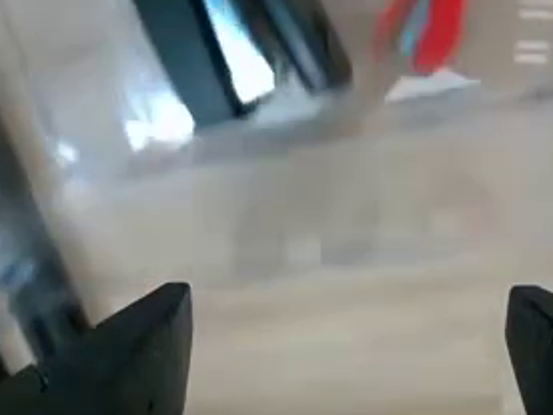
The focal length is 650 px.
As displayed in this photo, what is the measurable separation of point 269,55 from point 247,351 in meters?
0.14

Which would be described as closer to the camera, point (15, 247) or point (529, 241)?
point (529, 241)

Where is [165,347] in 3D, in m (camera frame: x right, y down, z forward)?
(-0.015, 0.020, 0.090)

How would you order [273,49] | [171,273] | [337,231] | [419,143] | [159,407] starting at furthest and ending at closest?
[171,273] > [337,231] > [419,143] > [273,49] > [159,407]

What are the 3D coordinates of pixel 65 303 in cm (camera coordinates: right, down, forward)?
(-9.7, 4.5, 30.2)

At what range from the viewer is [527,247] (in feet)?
0.81

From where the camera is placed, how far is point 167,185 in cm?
27.0

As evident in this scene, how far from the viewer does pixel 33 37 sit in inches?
10.15

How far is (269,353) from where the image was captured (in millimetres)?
291

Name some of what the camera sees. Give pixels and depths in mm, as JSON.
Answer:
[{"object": "small red staple remover", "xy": [427, 5], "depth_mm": 207}]

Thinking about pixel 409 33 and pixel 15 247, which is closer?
pixel 409 33

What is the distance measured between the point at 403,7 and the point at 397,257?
0.10 meters

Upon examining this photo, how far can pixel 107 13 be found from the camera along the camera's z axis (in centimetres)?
24.8

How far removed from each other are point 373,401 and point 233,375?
0.213 ft

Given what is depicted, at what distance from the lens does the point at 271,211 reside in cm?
26.4

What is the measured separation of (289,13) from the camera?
0.20 metres

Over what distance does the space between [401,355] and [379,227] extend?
61 millimetres

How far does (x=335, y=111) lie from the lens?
243 mm
